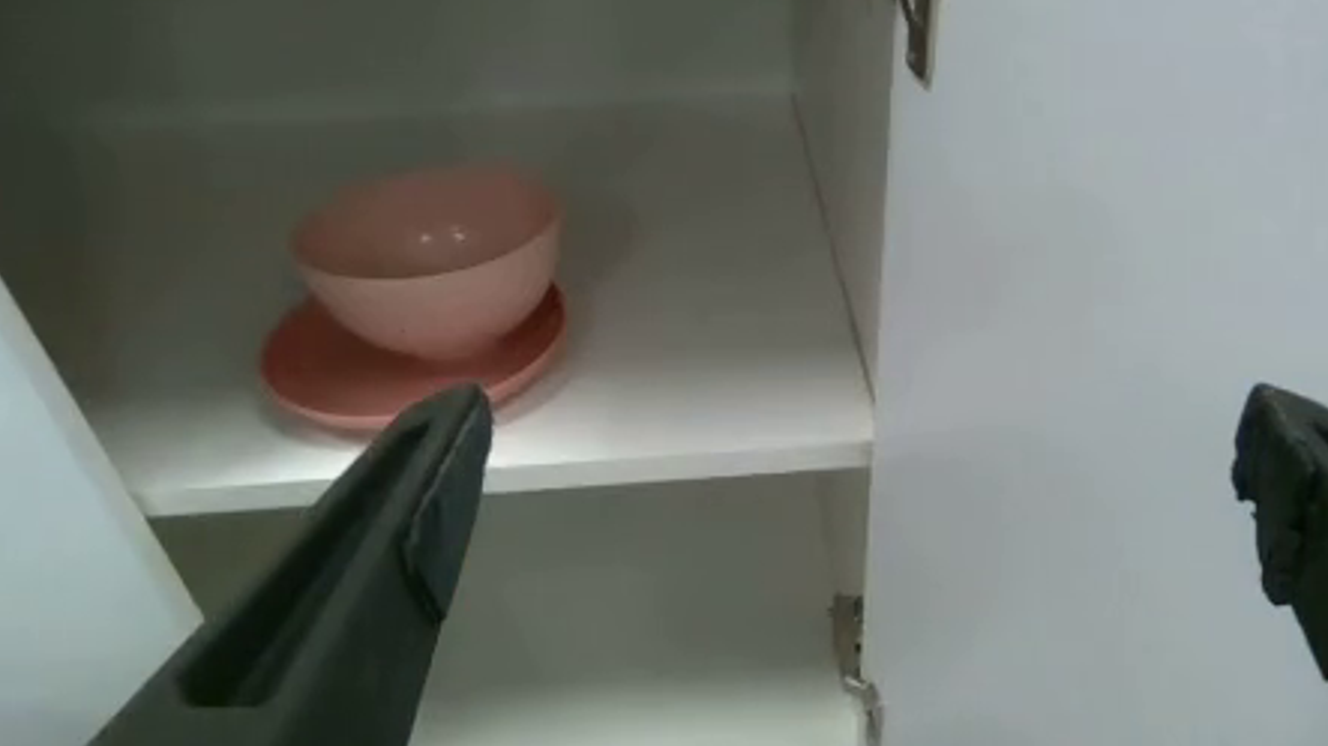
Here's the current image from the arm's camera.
The bowl @ x=430, y=244: how wide? (in inches) Leave out the unit. 5.2
What depth does the camera see the bowl @ x=430, y=244 at? (in inches) Leave out the unit. 22.2
How far does the red plate @ x=343, y=381 sit from the bowl @ x=430, y=244? (in inches) Leave out the unit. 4.2
What's the depth to the red plate @ x=343, y=381? (in inches) Leave out the unit. 19.8
